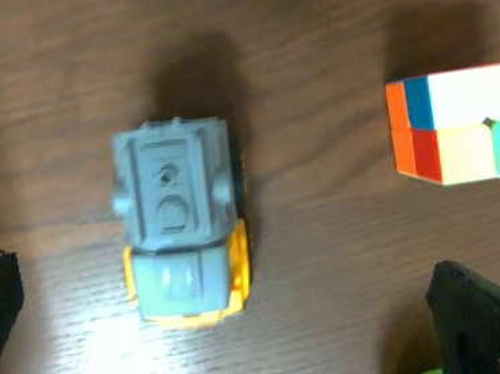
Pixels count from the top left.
Q: I need the offset from my fingertips to the colourful puzzle cube at (468, 111) along my own left/right, up/down and forward/back axes.
A: 107 mm to the right / 0 mm up / 104 mm forward
